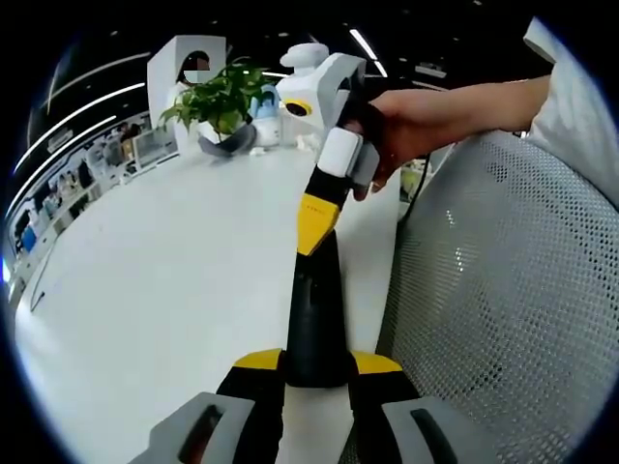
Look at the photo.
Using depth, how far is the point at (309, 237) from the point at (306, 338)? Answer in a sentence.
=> The direct distance between the point at (309, 237) and the point at (306, 338) works out to 2.8 in.
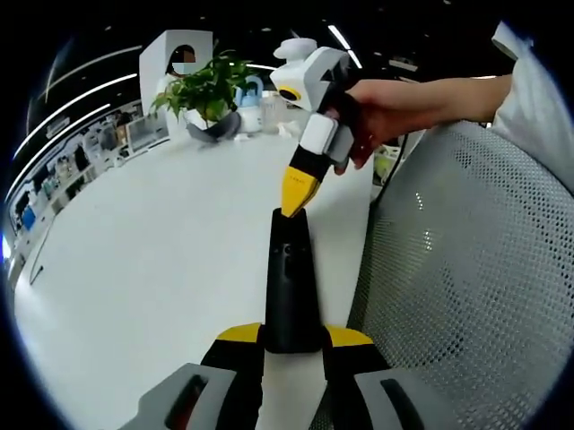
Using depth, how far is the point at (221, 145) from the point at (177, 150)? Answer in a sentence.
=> The direct distance between the point at (221, 145) and the point at (177, 150) works out to 7.3 in.
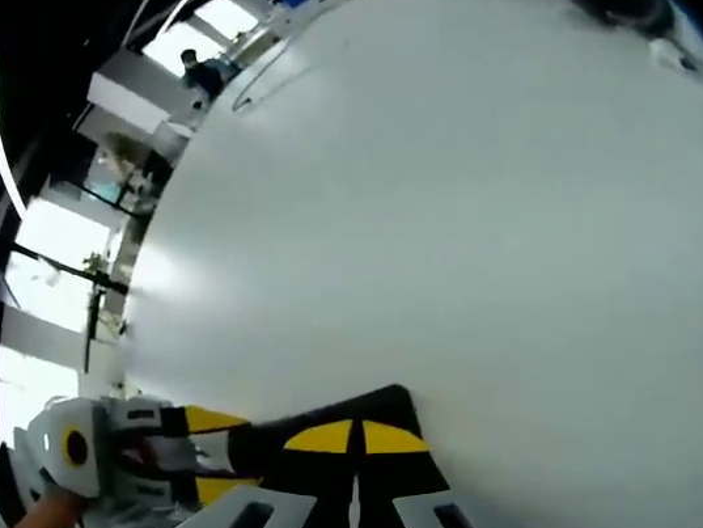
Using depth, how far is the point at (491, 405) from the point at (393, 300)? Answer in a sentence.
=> The direct distance between the point at (491, 405) and the point at (393, 300) works out to 3.0 in.
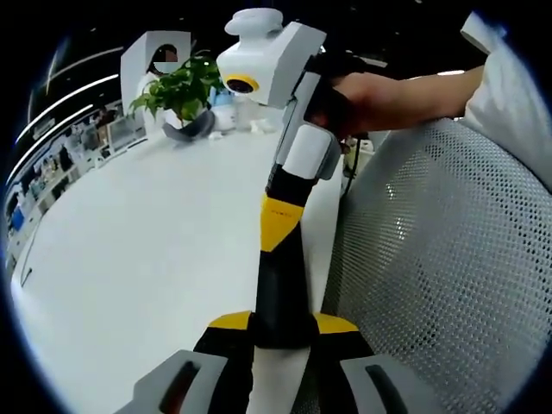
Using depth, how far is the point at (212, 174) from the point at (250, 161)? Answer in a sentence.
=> The direct distance between the point at (212, 174) and the point at (250, 161) works out to 3.1 in.
